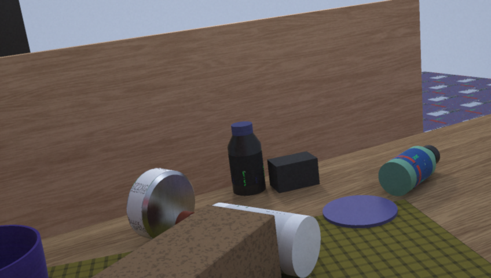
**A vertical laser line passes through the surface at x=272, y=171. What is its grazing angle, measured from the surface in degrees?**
0°

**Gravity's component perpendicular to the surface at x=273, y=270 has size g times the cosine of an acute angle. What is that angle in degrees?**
90°

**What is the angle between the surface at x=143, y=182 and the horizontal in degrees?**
31°

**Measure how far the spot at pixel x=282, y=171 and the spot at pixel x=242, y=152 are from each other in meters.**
0.062 meters

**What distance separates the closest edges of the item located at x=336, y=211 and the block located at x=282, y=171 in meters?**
0.071 meters

